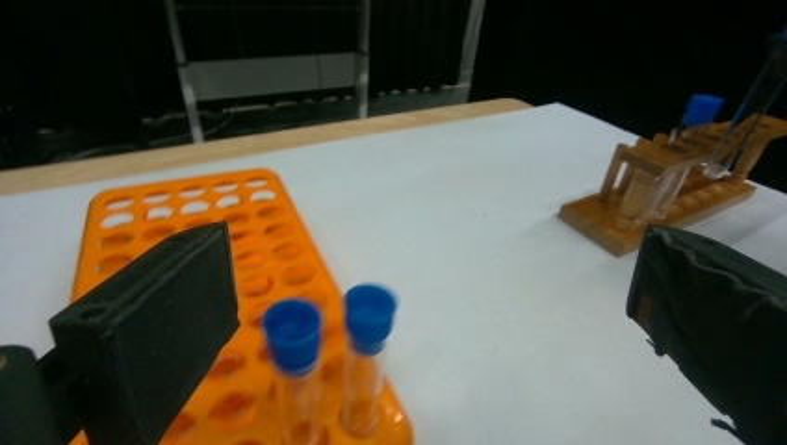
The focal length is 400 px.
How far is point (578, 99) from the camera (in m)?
1.223
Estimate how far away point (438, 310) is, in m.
0.277
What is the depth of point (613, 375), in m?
0.243
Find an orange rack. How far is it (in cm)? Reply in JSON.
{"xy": [227, 416], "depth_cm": 15.9}
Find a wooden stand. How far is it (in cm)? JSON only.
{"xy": [663, 193], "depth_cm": 34.5}
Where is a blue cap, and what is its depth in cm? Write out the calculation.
Pixel: (370, 301)
Endpoints: (371, 284), (371, 355)
Span in pixels = 355 − 284 = 71 px
Actual span ≈ 2.2 cm
Depth = focal length × actual span / span in pixels = 400 × 2.2 / 71 = 12.4 cm
